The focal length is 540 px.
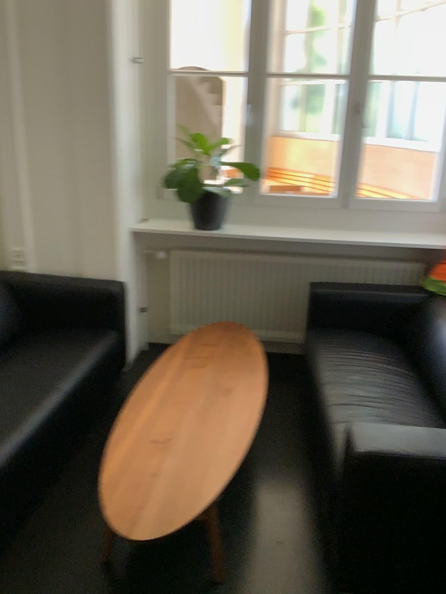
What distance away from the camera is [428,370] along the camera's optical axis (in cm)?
256

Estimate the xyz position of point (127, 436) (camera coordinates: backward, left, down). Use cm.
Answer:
(-210, 37, 54)

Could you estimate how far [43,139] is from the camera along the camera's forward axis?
3.07 meters

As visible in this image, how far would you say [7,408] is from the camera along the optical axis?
2.21m

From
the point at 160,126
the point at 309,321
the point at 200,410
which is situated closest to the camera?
the point at 200,410

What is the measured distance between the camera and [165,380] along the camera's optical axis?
8.35 feet

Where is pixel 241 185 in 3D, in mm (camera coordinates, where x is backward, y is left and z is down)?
(-3389, -115, -702)

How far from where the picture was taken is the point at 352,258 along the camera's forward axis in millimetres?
3415

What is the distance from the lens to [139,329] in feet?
12.5

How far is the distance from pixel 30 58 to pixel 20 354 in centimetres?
160

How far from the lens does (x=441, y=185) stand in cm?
339

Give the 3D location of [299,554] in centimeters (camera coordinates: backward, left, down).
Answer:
(-207, -29, 98)

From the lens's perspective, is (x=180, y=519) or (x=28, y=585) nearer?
(x=180, y=519)

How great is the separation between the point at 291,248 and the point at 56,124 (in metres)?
1.57

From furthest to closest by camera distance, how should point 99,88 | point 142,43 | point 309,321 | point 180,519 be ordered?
point 142,43 > point 309,321 > point 99,88 > point 180,519

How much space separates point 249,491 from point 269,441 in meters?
0.42

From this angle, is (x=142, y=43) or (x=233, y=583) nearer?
(x=233, y=583)

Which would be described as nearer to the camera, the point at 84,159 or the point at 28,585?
the point at 28,585

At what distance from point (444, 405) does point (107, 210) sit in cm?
205

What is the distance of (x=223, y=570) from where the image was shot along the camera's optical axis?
78.4 inches

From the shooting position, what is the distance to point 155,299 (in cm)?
371

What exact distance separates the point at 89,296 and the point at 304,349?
124cm

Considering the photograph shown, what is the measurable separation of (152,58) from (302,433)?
2482 mm
